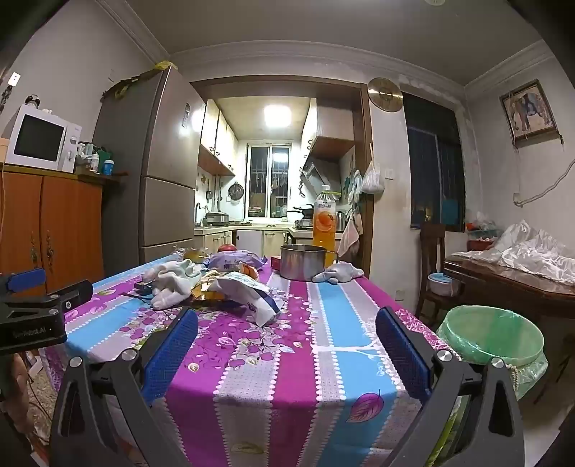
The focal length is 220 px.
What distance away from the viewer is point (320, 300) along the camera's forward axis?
0.466 metres

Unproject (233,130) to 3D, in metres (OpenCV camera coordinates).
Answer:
(-0.861, -1.829, 3.117)

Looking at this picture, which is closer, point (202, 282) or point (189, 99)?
point (202, 282)

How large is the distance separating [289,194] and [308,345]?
361.9 cm

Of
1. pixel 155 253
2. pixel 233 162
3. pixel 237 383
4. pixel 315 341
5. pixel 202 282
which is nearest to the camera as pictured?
pixel 237 383

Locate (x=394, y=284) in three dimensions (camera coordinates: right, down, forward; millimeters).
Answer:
(880, 324, 1653)

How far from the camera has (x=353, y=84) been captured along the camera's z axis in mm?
1457

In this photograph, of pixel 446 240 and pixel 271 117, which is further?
pixel 271 117

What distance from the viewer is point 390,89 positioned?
1435mm

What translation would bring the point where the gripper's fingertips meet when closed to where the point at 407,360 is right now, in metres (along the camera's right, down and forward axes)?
(0.048, 0.010, -0.058)

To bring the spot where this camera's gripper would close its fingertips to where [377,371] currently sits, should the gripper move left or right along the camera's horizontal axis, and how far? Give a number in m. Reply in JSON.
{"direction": "right", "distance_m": 0.106}

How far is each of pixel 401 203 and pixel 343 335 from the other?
1585 millimetres

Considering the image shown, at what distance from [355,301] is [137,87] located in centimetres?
152.2

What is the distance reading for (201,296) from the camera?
38.8 cm

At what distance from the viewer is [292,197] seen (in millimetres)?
3743

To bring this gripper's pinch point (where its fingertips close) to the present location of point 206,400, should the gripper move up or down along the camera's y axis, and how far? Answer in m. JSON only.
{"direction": "down", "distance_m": 0.122}

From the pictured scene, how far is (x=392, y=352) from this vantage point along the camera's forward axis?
85 mm

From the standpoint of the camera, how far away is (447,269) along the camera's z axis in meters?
0.852

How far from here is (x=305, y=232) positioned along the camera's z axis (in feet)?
6.277

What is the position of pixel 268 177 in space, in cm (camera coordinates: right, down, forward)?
(-33.6, -119.8, 375.2)

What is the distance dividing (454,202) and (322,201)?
1845 millimetres

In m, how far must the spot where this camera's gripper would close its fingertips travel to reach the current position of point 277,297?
0.356

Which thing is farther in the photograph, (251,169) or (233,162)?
(251,169)

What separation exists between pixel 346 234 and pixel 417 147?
1.076 m

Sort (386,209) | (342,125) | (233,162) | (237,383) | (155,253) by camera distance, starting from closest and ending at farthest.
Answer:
(237,383), (155,253), (386,209), (342,125), (233,162)

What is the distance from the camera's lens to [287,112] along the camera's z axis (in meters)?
2.523

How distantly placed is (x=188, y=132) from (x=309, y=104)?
5.610 ft
